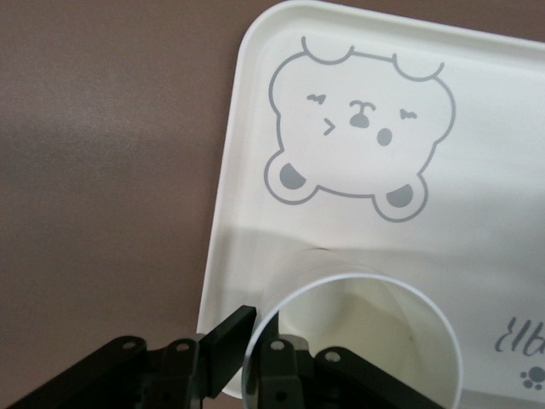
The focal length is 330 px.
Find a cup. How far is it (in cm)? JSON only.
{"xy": [332, 302], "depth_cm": 20.3}
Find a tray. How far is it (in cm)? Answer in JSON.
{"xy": [385, 141], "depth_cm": 18.4}
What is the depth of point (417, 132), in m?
0.183
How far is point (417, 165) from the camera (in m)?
0.186
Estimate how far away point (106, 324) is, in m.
0.201
